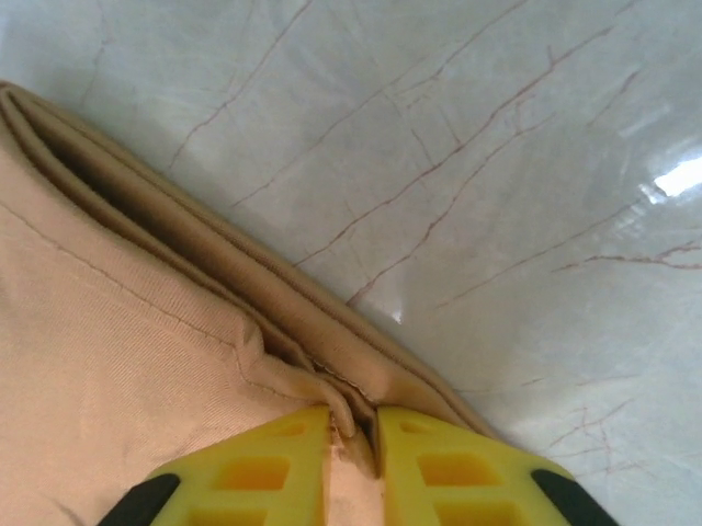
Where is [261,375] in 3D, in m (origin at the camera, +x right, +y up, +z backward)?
(-0.016, -0.021, -0.081)

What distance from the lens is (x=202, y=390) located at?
87mm

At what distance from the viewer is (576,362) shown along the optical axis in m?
0.08

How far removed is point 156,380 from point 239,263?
1.45 inches

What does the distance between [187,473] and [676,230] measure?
7.9 centimetres

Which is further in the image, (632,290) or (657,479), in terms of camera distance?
(657,479)

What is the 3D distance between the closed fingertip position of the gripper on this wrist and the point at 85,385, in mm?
62

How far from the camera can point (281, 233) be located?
2.88 inches

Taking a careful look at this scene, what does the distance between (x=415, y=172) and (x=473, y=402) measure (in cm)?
5.0

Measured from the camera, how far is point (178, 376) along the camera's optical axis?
86mm

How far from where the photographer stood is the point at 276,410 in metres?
0.09

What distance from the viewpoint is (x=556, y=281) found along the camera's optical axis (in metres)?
0.07

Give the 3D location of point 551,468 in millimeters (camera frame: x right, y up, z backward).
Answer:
(30, -30, -63)

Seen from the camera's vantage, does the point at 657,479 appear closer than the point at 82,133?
No

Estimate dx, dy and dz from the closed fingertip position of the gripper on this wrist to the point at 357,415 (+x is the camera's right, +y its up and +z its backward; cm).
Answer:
(0.1, 0.6, 0.9)

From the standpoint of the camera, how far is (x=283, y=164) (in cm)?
6.6

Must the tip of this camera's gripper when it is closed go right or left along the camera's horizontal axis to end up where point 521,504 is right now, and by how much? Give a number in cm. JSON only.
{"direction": "right", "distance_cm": 2.1}

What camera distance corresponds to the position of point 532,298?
71mm

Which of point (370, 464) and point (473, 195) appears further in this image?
point (370, 464)

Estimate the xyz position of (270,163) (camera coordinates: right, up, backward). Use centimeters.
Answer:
(-1.2, 1.6, -6.7)

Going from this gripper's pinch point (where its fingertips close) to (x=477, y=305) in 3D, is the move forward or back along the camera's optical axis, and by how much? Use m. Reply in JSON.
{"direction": "back", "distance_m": 0.019}

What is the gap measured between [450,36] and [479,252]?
32 millimetres

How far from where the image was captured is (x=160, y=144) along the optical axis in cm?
6.8

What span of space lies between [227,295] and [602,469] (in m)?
0.09

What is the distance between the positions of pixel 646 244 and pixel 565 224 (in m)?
0.01
